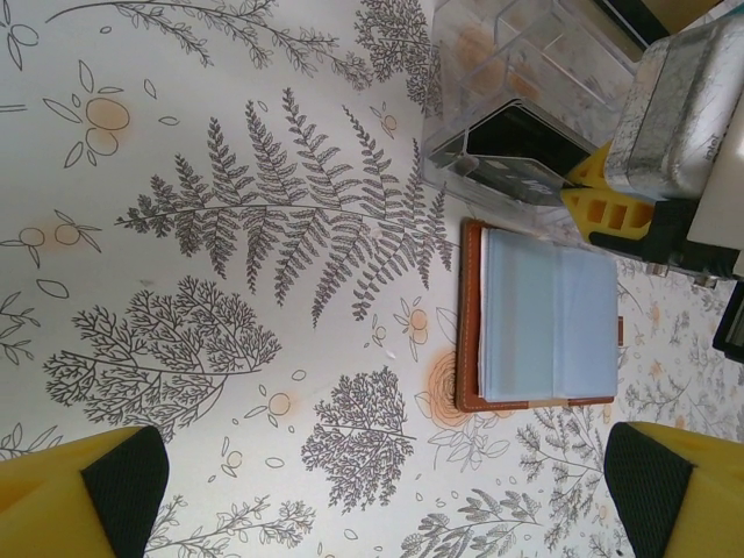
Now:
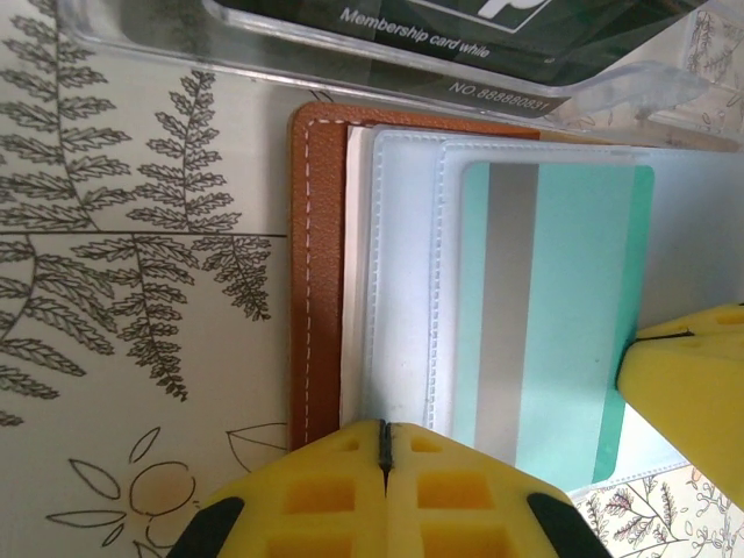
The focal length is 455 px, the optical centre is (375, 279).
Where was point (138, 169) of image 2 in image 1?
[427, 215]
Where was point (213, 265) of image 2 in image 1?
[439, 248]
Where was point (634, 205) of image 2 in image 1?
[567, 260]
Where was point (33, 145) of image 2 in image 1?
[408, 203]
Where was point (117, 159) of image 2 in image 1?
[423, 211]
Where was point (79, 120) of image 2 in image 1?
[417, 199]
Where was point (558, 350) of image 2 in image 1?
[543, 311]
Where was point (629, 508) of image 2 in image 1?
[580, 434]
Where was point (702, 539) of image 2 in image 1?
hidden
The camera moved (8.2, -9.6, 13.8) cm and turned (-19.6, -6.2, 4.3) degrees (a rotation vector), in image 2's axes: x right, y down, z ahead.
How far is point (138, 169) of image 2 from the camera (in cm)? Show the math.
Same point in image 1: (427, 215)
Lens distortion: small
Corrected for the turn = (427, 215) rotated by (19.6, 6.2, -4.3) degrees = (475, 31)
Parallax in x = 475 - 138 = 337 px
Pixels from centre = 475 - 375 = 100 px
Depth = (focal length · move right - pixels from centre · move ahead) / parallax = (455 · 8.2 - 100 · 13.8) / 337 = (3731 - 1380) / 337 = 2351 / 337 = 7.0 cm
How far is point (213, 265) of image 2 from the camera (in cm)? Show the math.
Same point in image 1: (439, 248)
Lens distortion: small
Corrected for the turn = (439, 248) rotated by (19.6, 6.2, -4.3) degrees = (490, 71)
Parallax in x = 490 - 213 = 277 px
Pixels from centre = 490 - 375 = 115 px
Depth = (focal length · move right - pixels from centre · move ahead) / parallax = (455 · 8.2 - 115 · 13.8) / 277 = (3731 - 1587) / 277 = 2144 / 277 = 7.7 cm
